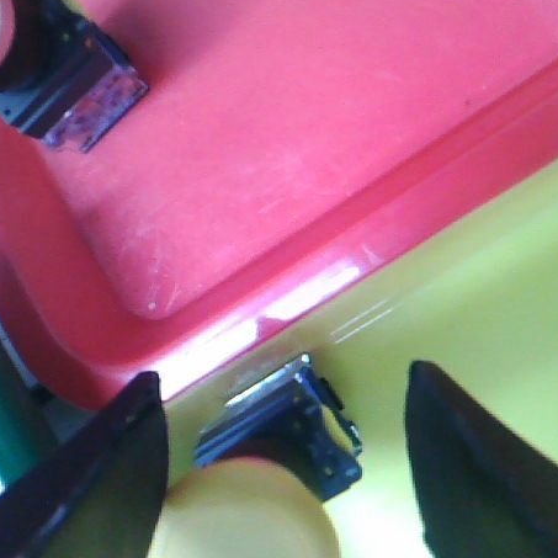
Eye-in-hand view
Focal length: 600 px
Does the yellow tray located at (532, 287) sit on the left-hand side of the gripper in this picture? (yes/no) no
fingertips to the yellow tray located at (532, 287), forward component along the gripper's axis only? 2.6 inches
In the gripper's frame, where vertically is the yellow button located at (262, 498) compared with the gripper's line of pointing? 0.3 inches down
Estimate the camera's range to the yellow button located at (262, 498). 4.2 inches
Estimate how far the red button located at (9, 41) sits to the left or right of the gripper tips. 2.6 inches left
vertical distance from gripper axis to the red button located at (9, 41) (end-effector frame)? 2.6 inches up
tcp to the red button located at (9, 41) along the approach axis, how far 2.1 inches
